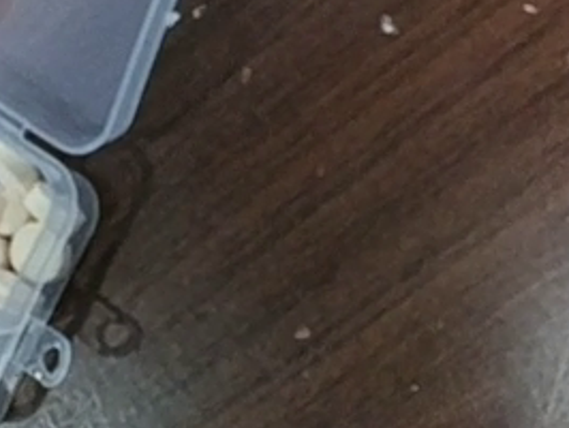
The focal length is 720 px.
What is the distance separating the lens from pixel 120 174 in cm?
14.5

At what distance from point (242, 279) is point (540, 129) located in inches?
2.51

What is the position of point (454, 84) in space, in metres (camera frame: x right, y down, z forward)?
(0.032, -0.025, 0.133)

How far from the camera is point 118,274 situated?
14.3 centimetres

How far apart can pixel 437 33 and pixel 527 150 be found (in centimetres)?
2.9

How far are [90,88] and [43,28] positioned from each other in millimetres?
16

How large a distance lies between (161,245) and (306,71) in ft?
0.145

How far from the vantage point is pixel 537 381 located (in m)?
0.127

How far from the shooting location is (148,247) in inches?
5.60

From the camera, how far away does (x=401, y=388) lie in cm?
13.1

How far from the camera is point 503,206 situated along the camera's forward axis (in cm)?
13.0

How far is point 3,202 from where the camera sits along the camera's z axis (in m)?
0.138

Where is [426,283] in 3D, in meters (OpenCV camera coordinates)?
(0.026, 0.013, 0.132)

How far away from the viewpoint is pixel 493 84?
132 mm

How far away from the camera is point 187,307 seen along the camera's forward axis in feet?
0.460

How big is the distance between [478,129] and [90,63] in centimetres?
7.3

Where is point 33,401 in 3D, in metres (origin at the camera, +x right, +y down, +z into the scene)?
(-0.055, 0.039, 0.145)
